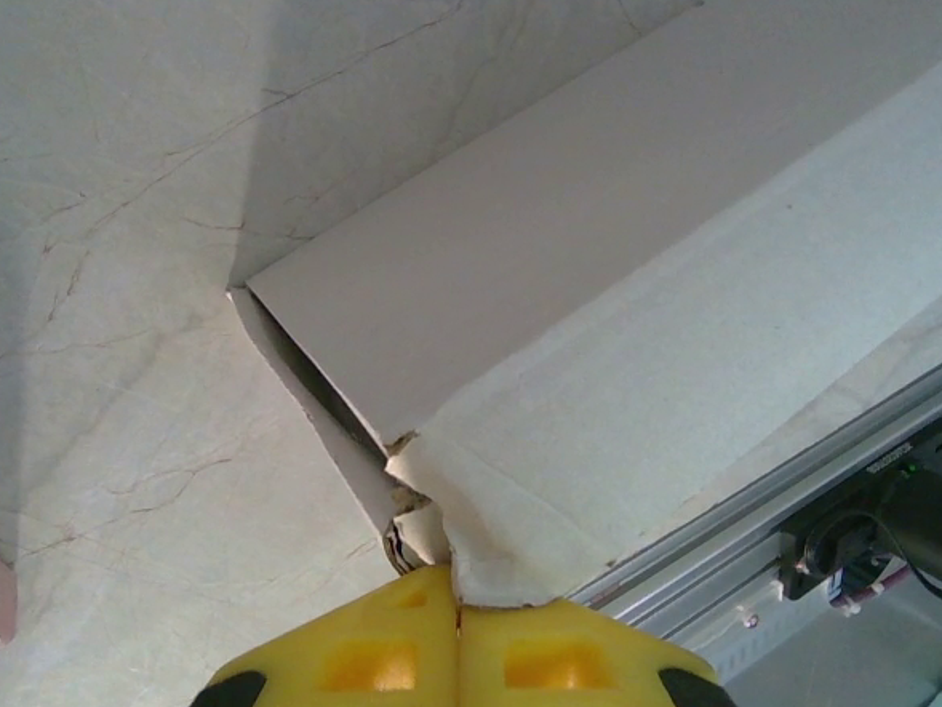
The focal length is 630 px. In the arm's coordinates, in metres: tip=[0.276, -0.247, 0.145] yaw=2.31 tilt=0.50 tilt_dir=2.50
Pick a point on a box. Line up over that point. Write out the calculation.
Box: at (581, 314)
Spot straight below the gripper: (261, 350)
Error right in the image ≈ 0.025 m
Error up in the image ≈ 0.039 m
Image right, in the arm's axes = (cos(yaw), sin(yaw)) = (cos(2.31), sin(2.31)) = (-0.674, 0.739)
Image up, in the arm's axes = (-sin(yaw), cos(yaw)) = (-0.739, -0.674)
Move = error right × image right + error up × image up = 0.025 × (-0.674, 0.739) + 0.039 × (-0.739, -0.674) = (-0.046, -0.008) m
New position = tip + move = (0.276, -0.247) + (-0.046, -0.008) = (0.230, -0.255) m
Distance to move = √((-0.046)² + (-0.008)²) = 0.047 m
Lined up already (within 0.02 m)? 0.047 ≥ 0.02, so no
